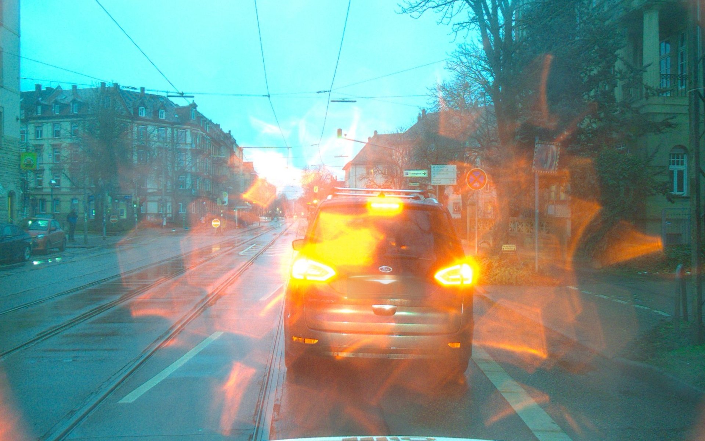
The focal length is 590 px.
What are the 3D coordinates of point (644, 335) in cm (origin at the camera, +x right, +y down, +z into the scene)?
(377, 149, 779)

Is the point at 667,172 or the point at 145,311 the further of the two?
the point at 667,172

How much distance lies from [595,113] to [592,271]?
8509 mm

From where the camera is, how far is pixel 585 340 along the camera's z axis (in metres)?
7.93

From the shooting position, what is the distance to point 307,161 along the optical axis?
155 feet

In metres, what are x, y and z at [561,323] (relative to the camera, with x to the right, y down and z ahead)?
(3.17, 1.57, 9.22)

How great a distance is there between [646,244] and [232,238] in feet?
108

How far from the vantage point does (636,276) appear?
14522mm

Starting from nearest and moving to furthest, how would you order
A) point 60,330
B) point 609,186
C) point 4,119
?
1. point 60,330
2. point 609,186
3. point 4,119

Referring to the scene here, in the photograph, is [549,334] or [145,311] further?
[145,311]

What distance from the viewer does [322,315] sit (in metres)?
5.15

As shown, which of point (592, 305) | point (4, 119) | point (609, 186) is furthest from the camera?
point (4, 119)

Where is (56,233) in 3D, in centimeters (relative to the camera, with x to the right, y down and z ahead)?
(-1384, 73, 2721)

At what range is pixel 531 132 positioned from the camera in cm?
1965

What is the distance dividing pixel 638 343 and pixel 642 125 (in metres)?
15.1

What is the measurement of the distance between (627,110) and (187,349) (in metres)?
18.6

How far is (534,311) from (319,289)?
6363 millimetres

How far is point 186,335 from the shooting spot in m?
7.73

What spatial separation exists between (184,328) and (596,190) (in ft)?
40.4

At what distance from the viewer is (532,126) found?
1939 cm

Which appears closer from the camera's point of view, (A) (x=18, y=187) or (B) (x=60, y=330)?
(B) (x=60, y=330)

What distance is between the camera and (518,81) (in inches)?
704

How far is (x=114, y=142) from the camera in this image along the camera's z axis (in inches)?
2192
